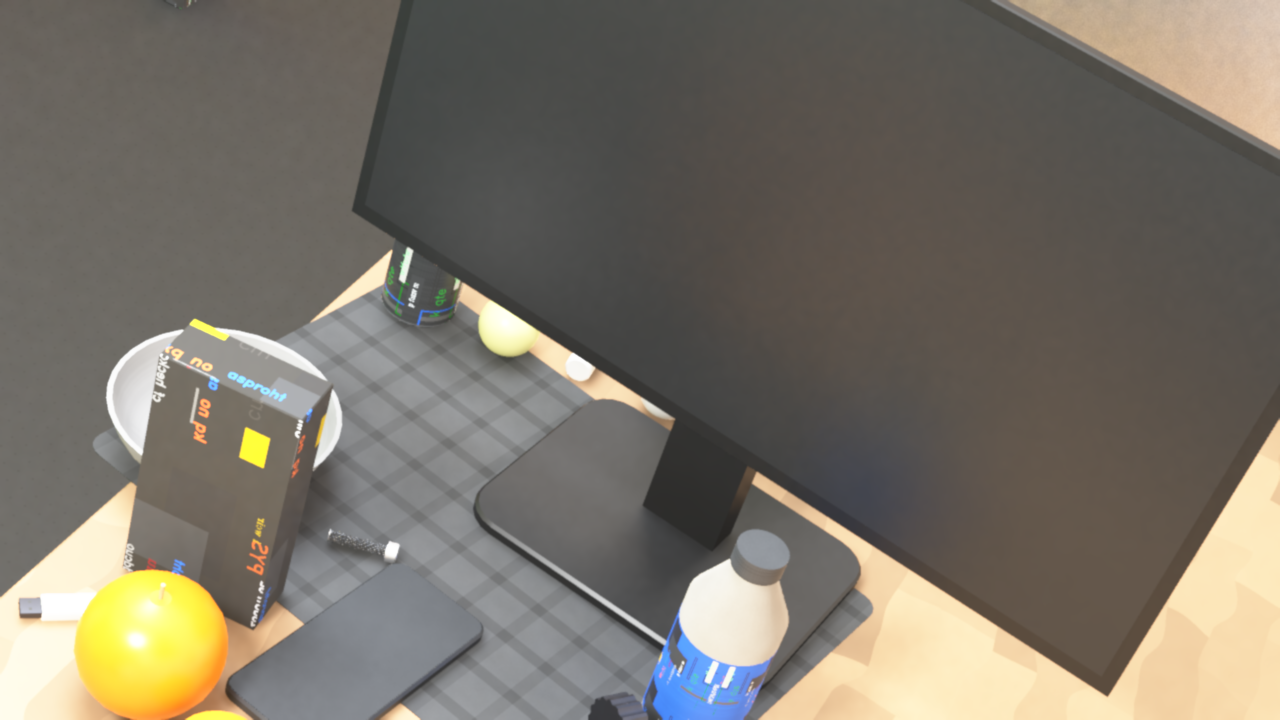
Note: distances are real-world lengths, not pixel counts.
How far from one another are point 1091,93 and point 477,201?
16.36 inches

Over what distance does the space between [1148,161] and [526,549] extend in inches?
18.22

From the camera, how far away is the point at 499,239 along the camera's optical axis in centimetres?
133.9

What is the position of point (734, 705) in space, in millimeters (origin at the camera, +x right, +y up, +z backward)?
(53, -194, -1208)

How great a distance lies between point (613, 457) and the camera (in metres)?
1.414

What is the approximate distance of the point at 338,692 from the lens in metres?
1.202

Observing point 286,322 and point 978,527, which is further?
point 286,322

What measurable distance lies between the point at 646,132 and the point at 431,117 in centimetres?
15.7

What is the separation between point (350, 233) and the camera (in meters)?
3.099

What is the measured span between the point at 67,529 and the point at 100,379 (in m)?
0.271

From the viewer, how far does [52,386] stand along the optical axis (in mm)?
2696

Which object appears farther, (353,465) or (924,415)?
(353,465)

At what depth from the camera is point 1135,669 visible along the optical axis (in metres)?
1.412

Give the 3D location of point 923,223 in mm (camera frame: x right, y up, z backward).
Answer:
(154, 74, -1169)

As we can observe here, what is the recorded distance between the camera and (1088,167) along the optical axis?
1102 mm

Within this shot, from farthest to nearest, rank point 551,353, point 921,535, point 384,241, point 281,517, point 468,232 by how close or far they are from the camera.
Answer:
point 384,241 → point 551,353 → point 468,232 → point 921,535 → point 281,517

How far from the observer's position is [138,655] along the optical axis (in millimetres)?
1115
